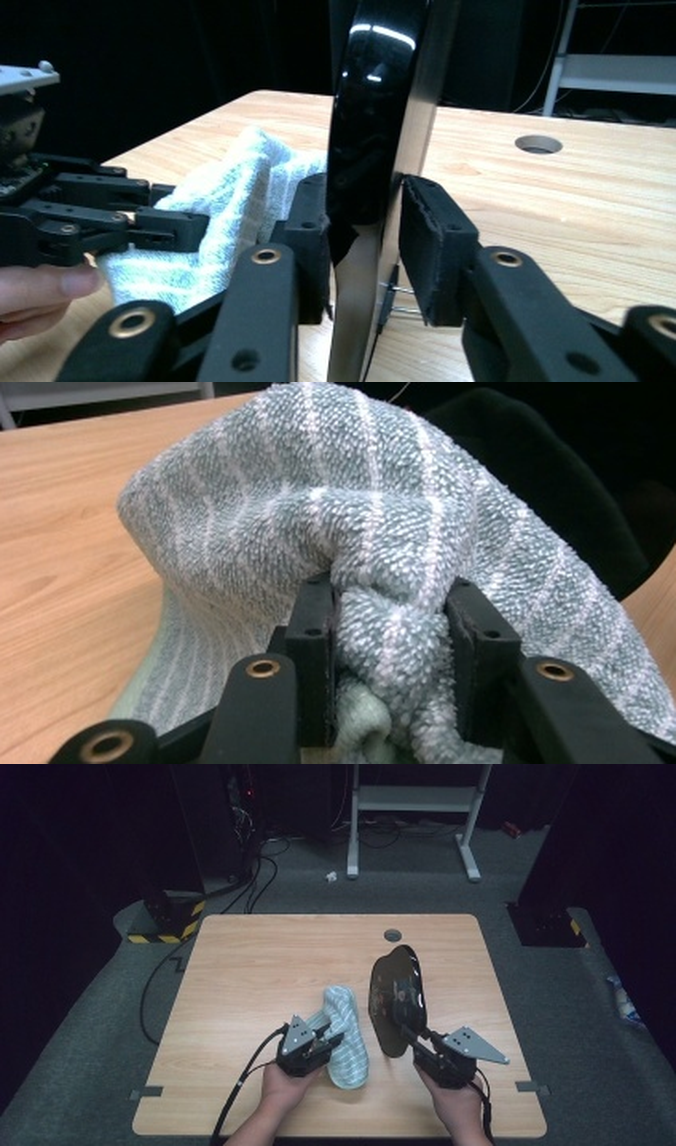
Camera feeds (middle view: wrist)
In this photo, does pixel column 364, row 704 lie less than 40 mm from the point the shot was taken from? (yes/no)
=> no
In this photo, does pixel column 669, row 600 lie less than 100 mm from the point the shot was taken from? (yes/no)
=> no
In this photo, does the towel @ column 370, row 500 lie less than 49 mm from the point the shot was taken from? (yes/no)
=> no
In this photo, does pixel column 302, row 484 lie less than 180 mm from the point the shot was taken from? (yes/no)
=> yes
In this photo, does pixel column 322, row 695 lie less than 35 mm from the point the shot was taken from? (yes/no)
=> no
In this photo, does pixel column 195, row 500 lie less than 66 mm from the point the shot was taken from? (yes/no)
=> no
